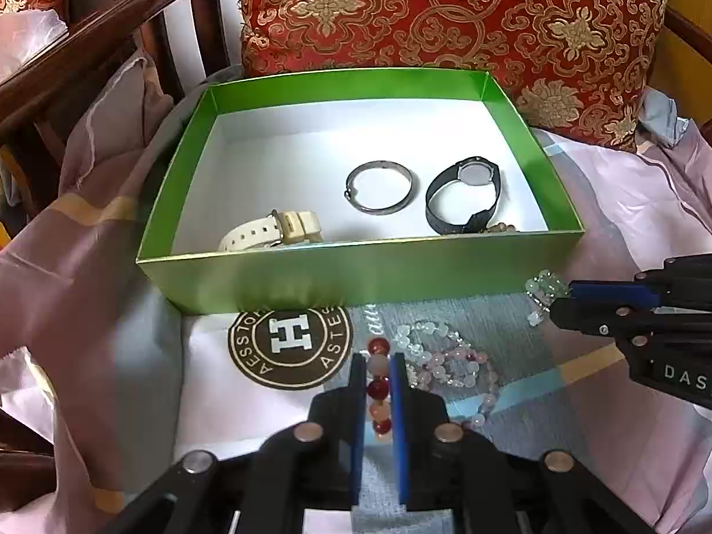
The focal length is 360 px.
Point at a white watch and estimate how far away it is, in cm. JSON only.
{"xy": [289, 227], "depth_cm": 20.7}
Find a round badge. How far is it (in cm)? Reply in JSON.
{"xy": [293, 350], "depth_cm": 22.2}
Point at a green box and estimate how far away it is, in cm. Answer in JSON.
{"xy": [303, 277], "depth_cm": 20.6}
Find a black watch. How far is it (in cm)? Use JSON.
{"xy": [474, 171], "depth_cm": 29.2}
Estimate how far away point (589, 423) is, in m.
0.190
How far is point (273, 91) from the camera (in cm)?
29.6
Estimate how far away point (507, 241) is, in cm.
19.2
